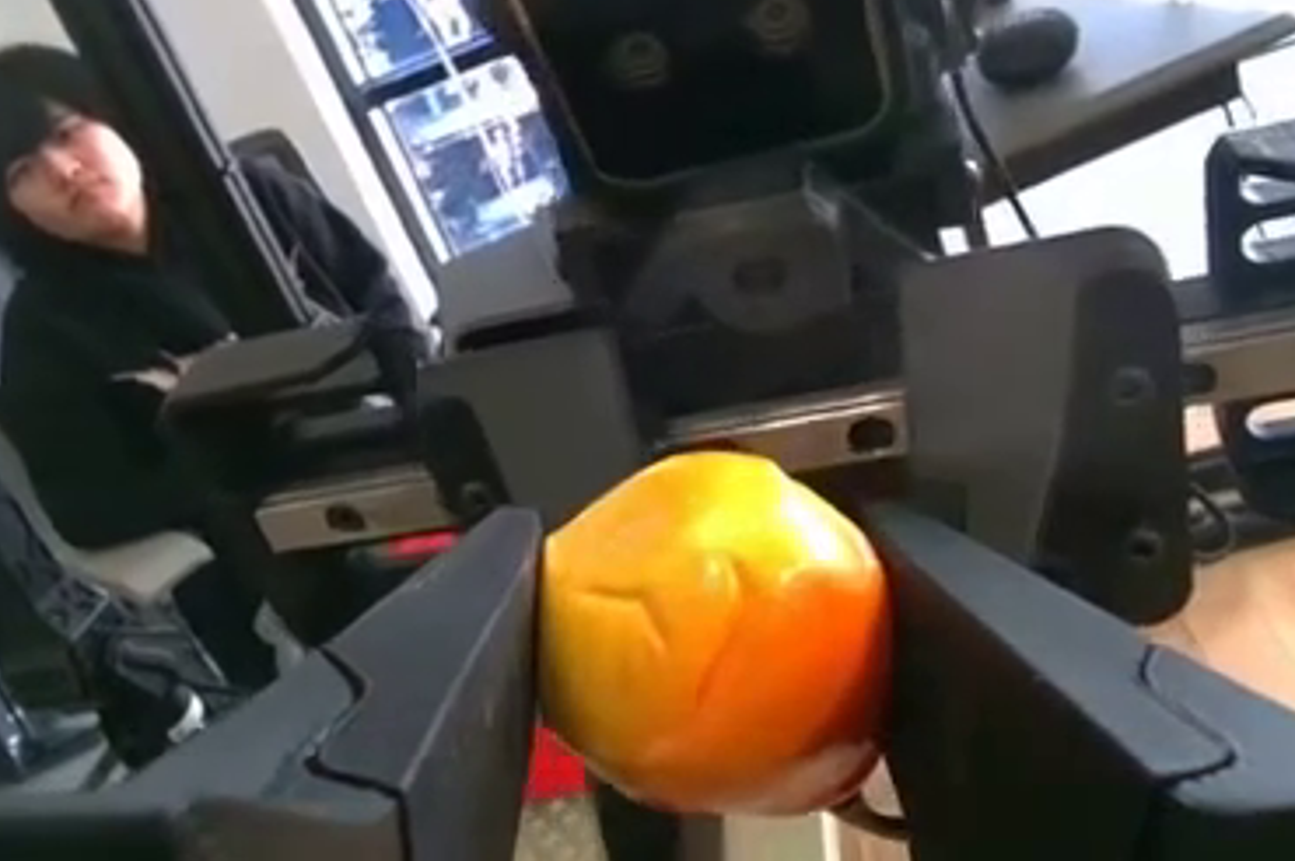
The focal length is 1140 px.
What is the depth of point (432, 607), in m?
0.081
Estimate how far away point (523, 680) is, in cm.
9.0
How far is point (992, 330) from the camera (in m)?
0.134
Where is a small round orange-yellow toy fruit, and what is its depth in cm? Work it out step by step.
Pixel: (712, 593)
Endpoints: (715, 453), (715, 810)
Span in pixels = 810 - 453 = 357 px
Physical span ≈ 2.9 cm
Distance from the camera = focal length * physical span / span in pixels = 1140 * 2.9 / 357 = 9.3 cm
